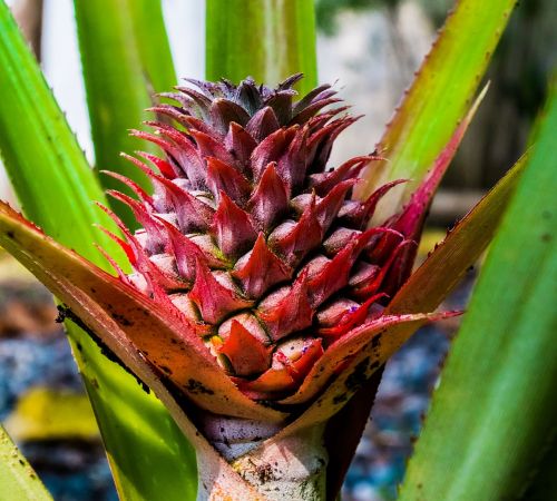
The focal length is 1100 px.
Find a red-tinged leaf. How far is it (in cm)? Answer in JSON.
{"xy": [413, 302], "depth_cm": 36.9}
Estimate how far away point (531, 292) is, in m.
0.296
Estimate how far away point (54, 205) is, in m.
0.455
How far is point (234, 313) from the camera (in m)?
0.379
